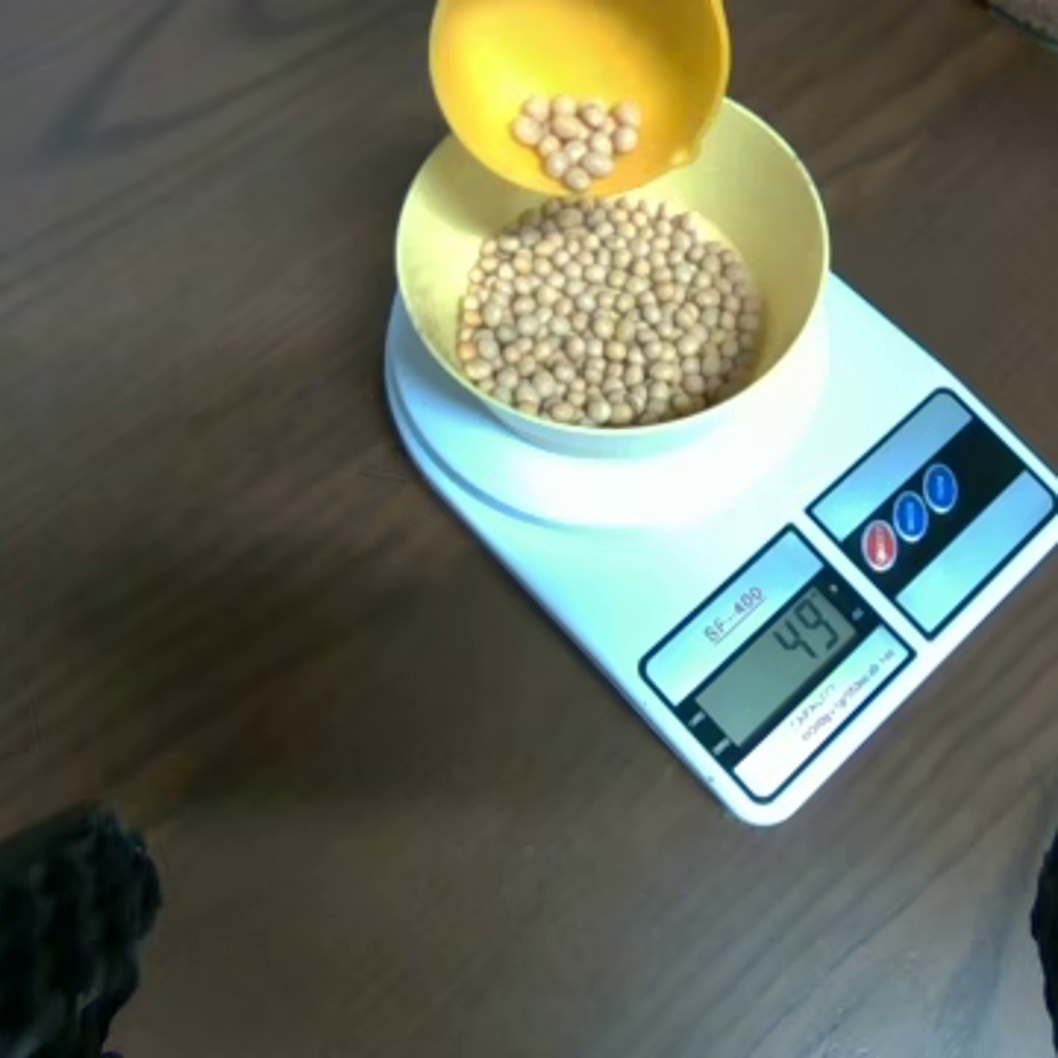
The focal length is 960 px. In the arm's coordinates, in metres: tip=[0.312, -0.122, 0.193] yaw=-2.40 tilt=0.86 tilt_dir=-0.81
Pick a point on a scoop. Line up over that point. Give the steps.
Scoop: at (589, 48)
Where the gripper would land: (607, 914)
Offset right in the image ≈ -0.004 m
Offset up in the image ≈ 0.183 m
Image right, in the arm's axes = (cos(yaw), sin(yaw)) = (cos(-2.40), sin(-2.40)) = (-0.737, -0.675)
Image up, in the arm's axes = (-sin(yaw), cos(yaw)) = (0.675, -0.737)
Move = offset right * image right + offset up * image up = -0.004 * (-0.737, -0.675) + 0.183 * (0.675, -0.737) = (0.126, -0.132) m
New position = tip + move = (0.312, -0.122) + (0.126, -0.132) = (0.438, -0.254) m
Length of the move = sqrt(0.126^2 + (-0.132)^2) = 0.182 m
Already lined up (within 0.02 m)? 0.182 >= 0.02, so no
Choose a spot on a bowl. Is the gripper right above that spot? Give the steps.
Bowl: at (747, 189)
Where the gripper would land: (607, 914)
Offset right in the image ≈ 0.042 m
Offset up in the image ≈ 0.204 m
Image right, in the arm's axes = (cos(yaw), sin(yaw)) = (cos(-2.40), sin(-2.40)) = (-0.737, -0.675)
Image up, in the arm's axes = (-sin(yaw), cos(yaw)) = (0.675, -0.737)
Move = offset right * image right + offset up * image up = 0.042 * (-0.737, -0.675) + 0.204 * (0.675, -0.737) = (0.107, -0.179) m
New position = tip + move = (0.312, -0.122) + (0.107, -0.179) = (0.419, -0.301) m
Length of the move = sqrt(0.107^2 + (-0.179)^2) = 0.209 m
Lined up (within 0.02 m)? 0.209 >= 0.02, so no
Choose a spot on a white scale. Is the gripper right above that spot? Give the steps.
White scale: at (765, 568)
Where the gripper would land: (607, 914)
Offset right in the image ≈ 0.047 m
Offset up in the image ≈ 0.099 m
Image right, in the arm's axes = (cos(yaw), sin(yaw)) = (cos(-2.40), sin(-2.40)) = (-0.737, -0.675)
Image up, in the arm's axes = (-sin(yaw), cos(yaw)) = (0.675, -0.737)
Move = offset right * image right + offset up * image up = 0.047 * (-0.737, -0.675) + 0.099 * (0.675, -0.737) = (0.032, -0.105) m
New position = tip + move = (0.312, -0.122) + (0.032, -0.105) = (0.344, -0.227) m
Length of the move = sqrt(0.032^2 + (-0.105)^2) = 0.110 m
Lined up (within 0.02 m)? 0.110 >= 0.02, so no
